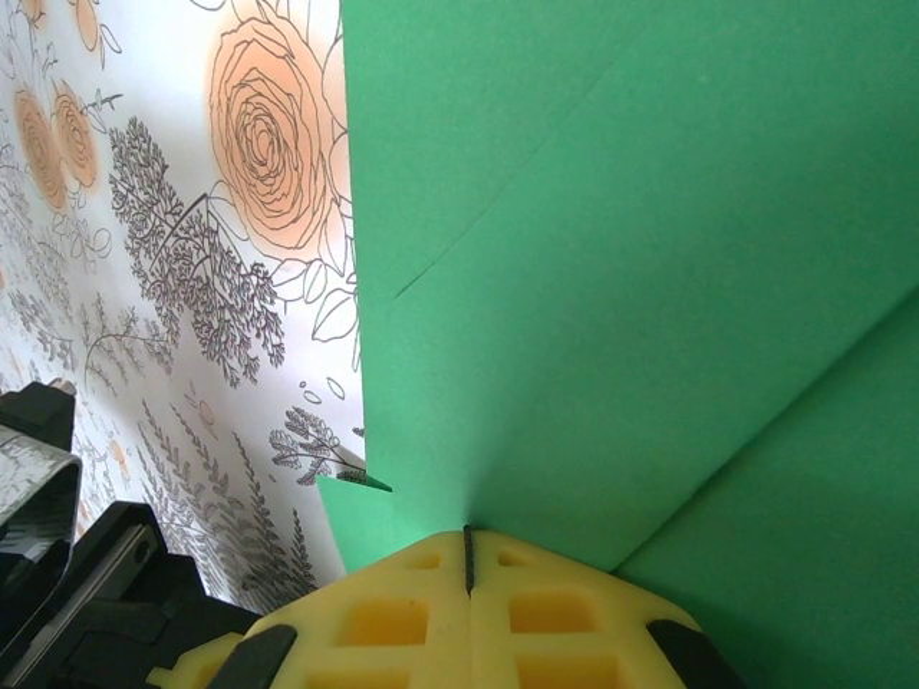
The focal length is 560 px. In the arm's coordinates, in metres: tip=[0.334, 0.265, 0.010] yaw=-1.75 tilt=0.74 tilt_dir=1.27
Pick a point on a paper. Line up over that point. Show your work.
Paper: at (618, 259)
Where the gripper would land: (475, 553)
Offset right in the picture ≈ 0.022 m
Offset up in the picture ≈ 0.053 m
Picture right, in the arm's axes = (cos(yaw), sin(yaw)) = (cos(-1.75), sin(-1.75)) = (-0.178, -0.984)
Picture up, in the arm's axes = (-sin(yaw), cos(yaw)) = (0.984, -0.178)
Move = offset right * picture right + offset up * picture up = 0.022 * (-0.178, -0.984) + 0.053 * (0.984, -0.178) = (0.048, -0.031) m
Target = tip + move = (0.334, 0.265) + (0.048, -0.031) = (0.382, 0.234) m
Length of the move = sqrt(0.048^2 + (-0.031)^2) = 0.057 m
Lined up already (within 0.02 m)? 0.057 >= 0.02, so no
